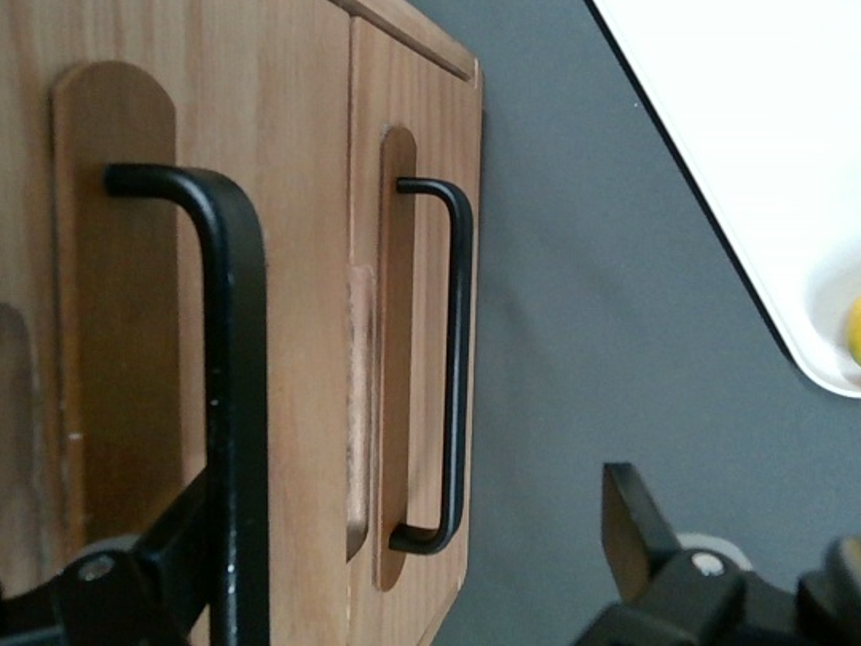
1. Tell me how far into the scene the black handle at pixel (420, 541) sits, measured from the camera.
0.279m.
2. Up or down, in the image from the gripper's camera, to point the fingers at the black handle at pixel (420, 541)?
Down.
